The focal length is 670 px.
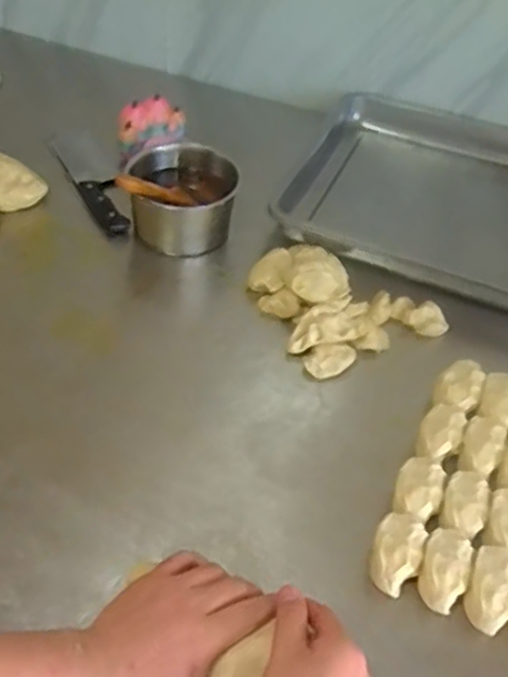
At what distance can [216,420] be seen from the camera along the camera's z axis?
2.500 feet

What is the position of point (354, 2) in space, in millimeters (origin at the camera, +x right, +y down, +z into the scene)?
(169, -579, 1158)

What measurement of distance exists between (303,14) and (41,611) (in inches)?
42.52

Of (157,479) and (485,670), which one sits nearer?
(485,670)

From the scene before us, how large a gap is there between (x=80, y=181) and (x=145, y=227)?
19.7 cm

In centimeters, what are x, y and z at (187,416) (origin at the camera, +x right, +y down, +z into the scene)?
(-7.9, 8.8, 76.4)

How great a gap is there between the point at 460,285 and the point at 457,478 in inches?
13.31

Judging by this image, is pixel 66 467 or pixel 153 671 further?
pixel 66 467

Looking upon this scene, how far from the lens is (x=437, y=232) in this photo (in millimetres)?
1291

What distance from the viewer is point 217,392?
0.793 metres

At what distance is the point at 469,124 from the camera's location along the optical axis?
1.203 meters

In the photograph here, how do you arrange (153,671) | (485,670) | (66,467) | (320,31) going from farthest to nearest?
(320,31)
(66,467)
(485,670)
(153,671)

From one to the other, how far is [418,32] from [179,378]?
29.54 inches

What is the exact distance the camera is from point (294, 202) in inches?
41.17

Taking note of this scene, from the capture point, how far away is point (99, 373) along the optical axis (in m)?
0.792

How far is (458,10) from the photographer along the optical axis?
43.09 inches

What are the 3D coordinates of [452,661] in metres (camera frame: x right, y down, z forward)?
(0.168, 0.278, 0.607)

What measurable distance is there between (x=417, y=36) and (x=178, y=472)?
864 millimetres

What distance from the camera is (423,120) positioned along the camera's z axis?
4.057ft

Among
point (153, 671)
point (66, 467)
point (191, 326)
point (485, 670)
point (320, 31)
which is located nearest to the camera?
point (153, 671)

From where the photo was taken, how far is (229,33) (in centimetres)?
130.6

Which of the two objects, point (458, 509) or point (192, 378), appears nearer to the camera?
point (458, 509)

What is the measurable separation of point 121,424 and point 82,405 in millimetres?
54
